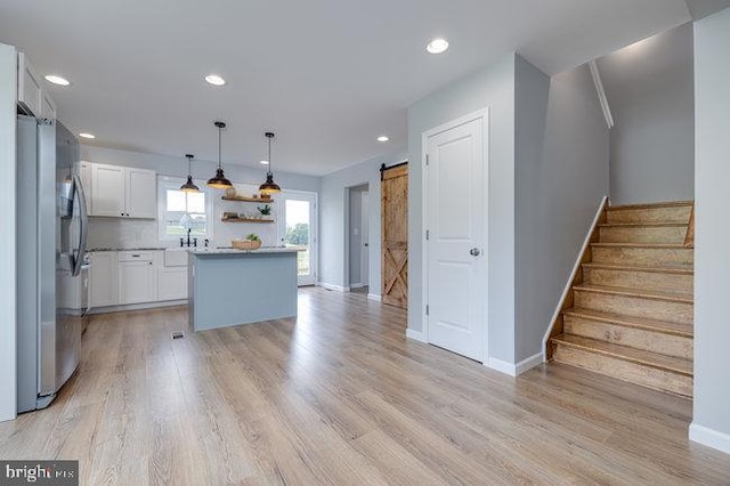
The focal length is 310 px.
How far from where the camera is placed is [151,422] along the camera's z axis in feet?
6.18

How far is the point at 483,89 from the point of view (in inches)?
109

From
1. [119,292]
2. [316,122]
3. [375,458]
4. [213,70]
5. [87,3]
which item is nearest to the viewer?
[375,458]

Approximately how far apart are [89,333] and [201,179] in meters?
3.15

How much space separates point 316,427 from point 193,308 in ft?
8.80

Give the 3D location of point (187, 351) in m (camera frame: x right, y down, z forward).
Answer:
(-1.74, 1.07, 3.09)

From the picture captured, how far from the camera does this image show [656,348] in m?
2.50

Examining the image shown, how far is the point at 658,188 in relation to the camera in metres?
4.00

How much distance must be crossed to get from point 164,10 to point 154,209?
4.07m

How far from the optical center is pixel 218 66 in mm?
2746

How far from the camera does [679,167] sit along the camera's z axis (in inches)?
152

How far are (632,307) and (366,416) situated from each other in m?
2.60

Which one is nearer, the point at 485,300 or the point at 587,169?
the point at 485,300

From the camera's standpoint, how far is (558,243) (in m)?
3.03

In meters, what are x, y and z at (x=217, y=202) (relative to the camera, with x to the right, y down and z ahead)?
(-2.85, -0.78, 6.06)

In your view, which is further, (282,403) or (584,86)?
(584,86)

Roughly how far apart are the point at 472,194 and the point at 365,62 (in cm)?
149

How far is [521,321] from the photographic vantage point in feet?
8.63

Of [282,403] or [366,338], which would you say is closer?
[282,403]

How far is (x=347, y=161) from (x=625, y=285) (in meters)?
4.66

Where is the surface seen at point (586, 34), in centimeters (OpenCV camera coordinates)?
(164, -154, 233)

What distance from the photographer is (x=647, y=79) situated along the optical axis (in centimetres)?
402

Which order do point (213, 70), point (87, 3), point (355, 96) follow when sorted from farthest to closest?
point (355, 96)
point (213, 70)
point (87, 3)
